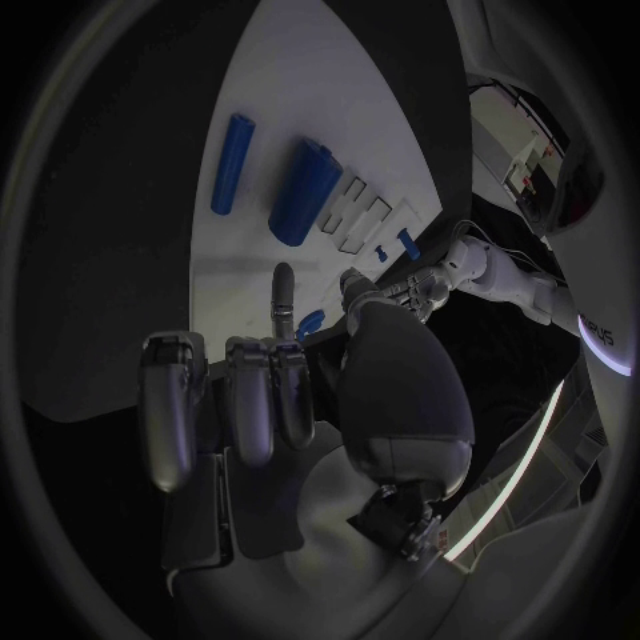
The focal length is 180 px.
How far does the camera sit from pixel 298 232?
0.415ft

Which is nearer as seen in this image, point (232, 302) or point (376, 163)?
point (376, 163)

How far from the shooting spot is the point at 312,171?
9.8 cm

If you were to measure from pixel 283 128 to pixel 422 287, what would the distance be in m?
0.392

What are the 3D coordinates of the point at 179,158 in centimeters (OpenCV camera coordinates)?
(-7.4, -7.1, 6.6)

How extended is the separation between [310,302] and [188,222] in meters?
0.229

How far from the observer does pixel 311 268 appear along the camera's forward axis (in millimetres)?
233

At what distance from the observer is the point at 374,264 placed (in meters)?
0.322

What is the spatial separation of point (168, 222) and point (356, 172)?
151 mm

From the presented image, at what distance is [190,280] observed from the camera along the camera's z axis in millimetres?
136

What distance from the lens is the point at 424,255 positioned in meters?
0.466

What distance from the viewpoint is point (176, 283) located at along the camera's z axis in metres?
0.127

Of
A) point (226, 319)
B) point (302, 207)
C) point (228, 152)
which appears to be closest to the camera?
point (228, 152)

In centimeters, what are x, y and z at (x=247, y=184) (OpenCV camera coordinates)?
(-4.7, -7.5, 10.6)

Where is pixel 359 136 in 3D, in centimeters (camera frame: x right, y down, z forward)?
(3.4, -11.2, 10.8)

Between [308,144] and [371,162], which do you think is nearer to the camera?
[308,144]

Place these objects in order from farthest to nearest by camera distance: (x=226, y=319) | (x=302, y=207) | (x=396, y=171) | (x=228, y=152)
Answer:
(x=226, y=319) > (x=396, y=171) > (x=302, y=207) > (x=228, y=152)

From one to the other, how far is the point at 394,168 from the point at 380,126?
5.3cm

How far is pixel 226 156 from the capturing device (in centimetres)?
7.6

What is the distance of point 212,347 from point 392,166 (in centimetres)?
29.6

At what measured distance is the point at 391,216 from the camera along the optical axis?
0.218 meters

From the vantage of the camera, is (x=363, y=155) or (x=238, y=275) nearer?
(x=363, y=155)

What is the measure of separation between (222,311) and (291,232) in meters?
0.123
